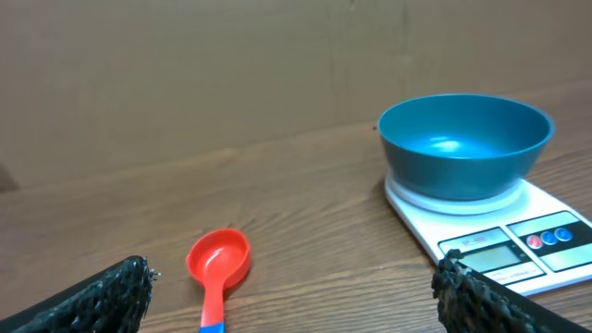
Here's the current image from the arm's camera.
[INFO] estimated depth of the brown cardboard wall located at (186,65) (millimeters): 535
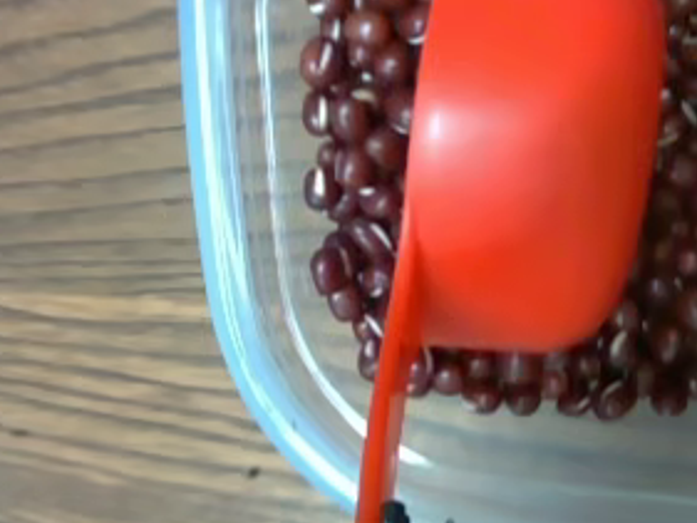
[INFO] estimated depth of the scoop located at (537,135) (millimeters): 92
